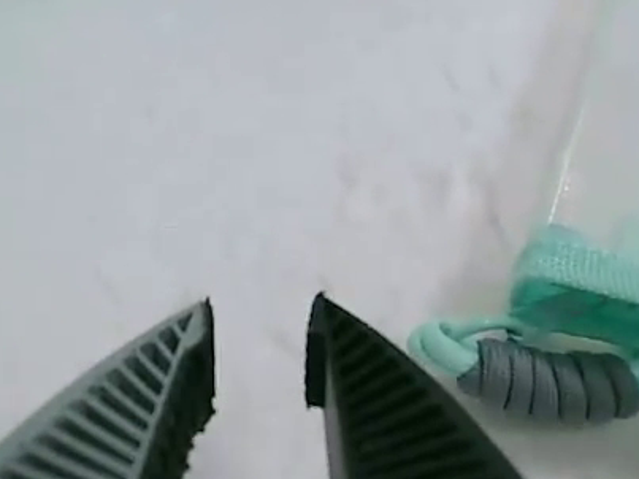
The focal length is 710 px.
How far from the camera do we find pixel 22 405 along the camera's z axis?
0.700 feet

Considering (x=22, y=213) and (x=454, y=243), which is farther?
(x=22, y=213)

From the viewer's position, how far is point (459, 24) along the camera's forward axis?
251 millimetres

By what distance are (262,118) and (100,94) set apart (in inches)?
2.91

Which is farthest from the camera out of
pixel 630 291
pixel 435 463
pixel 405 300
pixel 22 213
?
pixel 22 213

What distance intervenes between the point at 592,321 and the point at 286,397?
7.9 centimetres

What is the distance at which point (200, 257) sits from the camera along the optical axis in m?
0.226

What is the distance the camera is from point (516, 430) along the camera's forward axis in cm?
18.0

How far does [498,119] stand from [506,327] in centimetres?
7.4

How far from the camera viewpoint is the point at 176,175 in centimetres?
24.6

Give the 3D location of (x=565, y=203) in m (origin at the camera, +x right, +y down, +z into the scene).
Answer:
(0.068, -0.010, 0.207)

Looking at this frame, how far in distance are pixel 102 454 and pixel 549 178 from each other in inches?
6.23

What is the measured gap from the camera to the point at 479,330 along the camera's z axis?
0.191 m

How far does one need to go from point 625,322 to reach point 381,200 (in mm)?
79

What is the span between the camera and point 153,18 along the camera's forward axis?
0.965 feet

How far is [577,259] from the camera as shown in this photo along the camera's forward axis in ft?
0.542

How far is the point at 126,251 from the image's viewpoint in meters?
0.234

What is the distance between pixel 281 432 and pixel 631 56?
0.510 ft

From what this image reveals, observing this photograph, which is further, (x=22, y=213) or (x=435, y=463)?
(x=22, y=213)

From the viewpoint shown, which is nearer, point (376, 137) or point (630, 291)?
point (630, 291)

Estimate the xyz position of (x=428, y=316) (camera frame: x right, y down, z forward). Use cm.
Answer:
(2.9, 2.1, 19.9)

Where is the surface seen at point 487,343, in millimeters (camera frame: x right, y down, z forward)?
(39, 24, 173)

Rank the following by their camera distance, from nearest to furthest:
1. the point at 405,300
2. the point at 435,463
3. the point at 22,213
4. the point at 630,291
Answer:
the point at 435,463 → the point at 630,291 → the point at 405,300 → the point at 22,213
